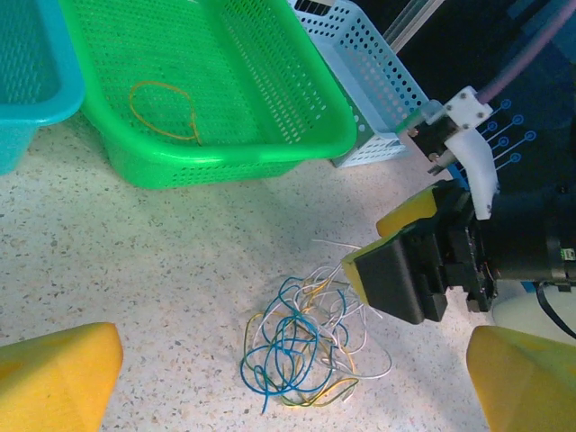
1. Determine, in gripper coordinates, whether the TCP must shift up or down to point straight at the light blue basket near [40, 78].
up
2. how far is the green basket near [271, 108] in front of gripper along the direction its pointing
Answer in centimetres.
38.8
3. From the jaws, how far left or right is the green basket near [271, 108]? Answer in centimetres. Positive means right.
-2.9
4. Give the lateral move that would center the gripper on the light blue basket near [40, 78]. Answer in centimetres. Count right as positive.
-16.5
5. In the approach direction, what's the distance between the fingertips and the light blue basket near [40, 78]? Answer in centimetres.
17.1
